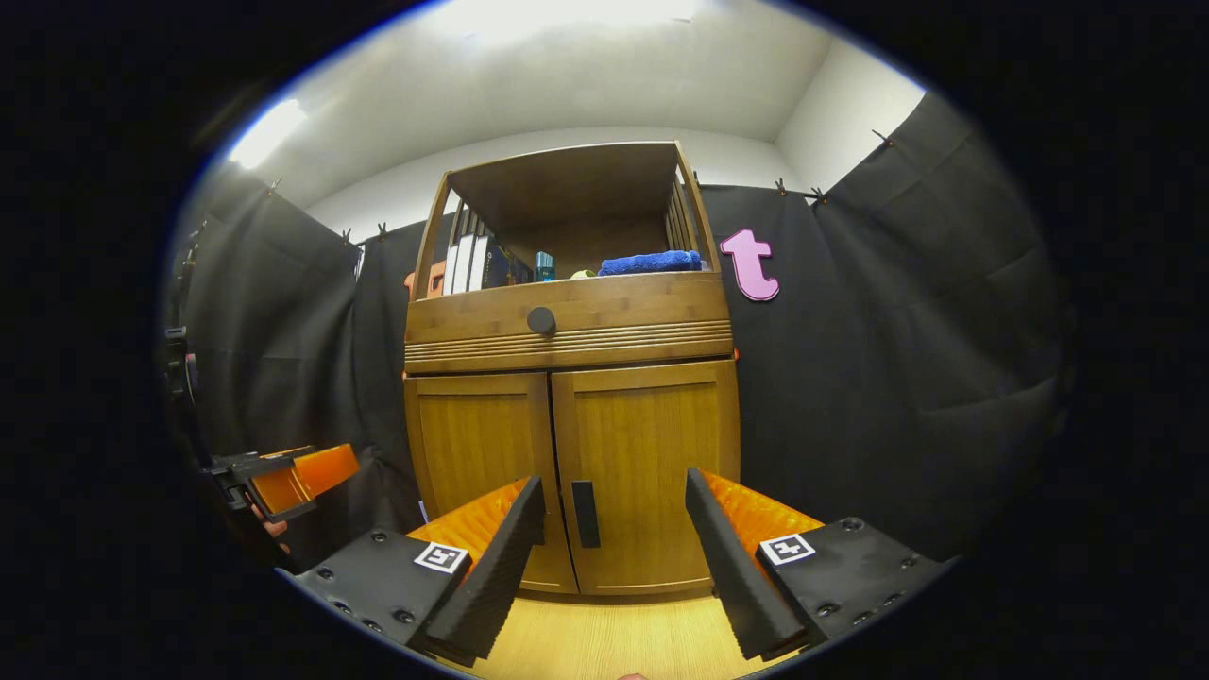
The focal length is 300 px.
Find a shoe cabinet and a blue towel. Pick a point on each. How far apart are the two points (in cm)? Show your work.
Shoe cabinet: pixel (571, 378), depth ~ 44.6 cm
Blue towel: pixel (652, 263), depth ~ 50.7 cm
Gap across the image ~ 25.6 cm
Depth gap = 50.7 - 44.6 = 6.1 cm
Total distance = sqrt(gap across the image**2 + depth gap**2) = sqrt(25.6**2 + 6.1**2) = 26.3 cm
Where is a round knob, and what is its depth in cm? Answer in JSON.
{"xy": [541, 320], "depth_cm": 43.0}
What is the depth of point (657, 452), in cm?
42.1
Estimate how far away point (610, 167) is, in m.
0.660
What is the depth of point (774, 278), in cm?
90.2
